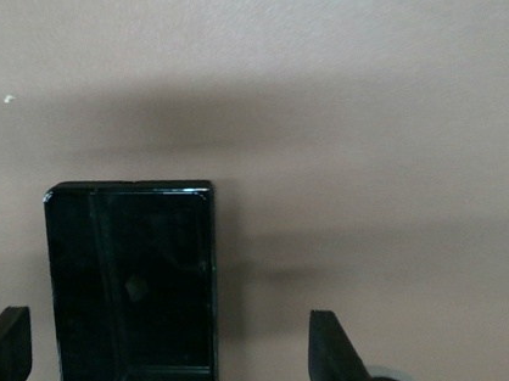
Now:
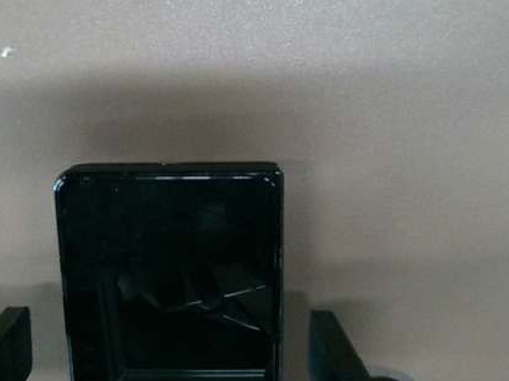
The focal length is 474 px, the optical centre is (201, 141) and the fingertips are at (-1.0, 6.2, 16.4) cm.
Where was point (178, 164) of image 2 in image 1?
[136, 182]
